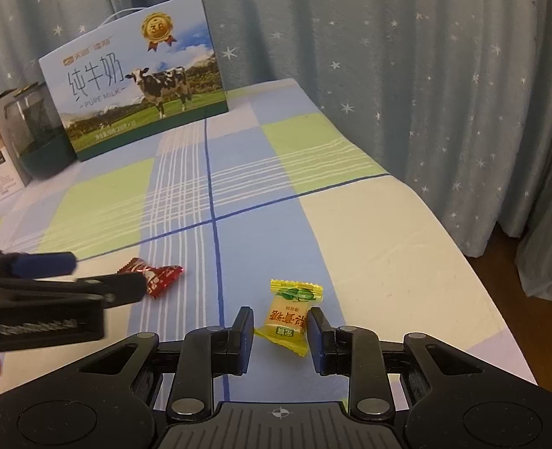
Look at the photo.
If I'm looking through this camera, how far away is point (395, 363) in millimetres? Roughly is fine. Don't use digits.
Answer:
Eighty-three millimetres.
Camera-to-point (330, 29) range in millimetres? Roughly is fine. Don't use digits.
Answer:
Five hundred ninety-nine millimetres.
Assess if point (229, 323) is at a larger distance from the camera than point (424, 186). (yes/no)
Answer:
No.
Which one's nearer, point (489, 98) or point (278, 155)?
Answer:
Point (278, 155).
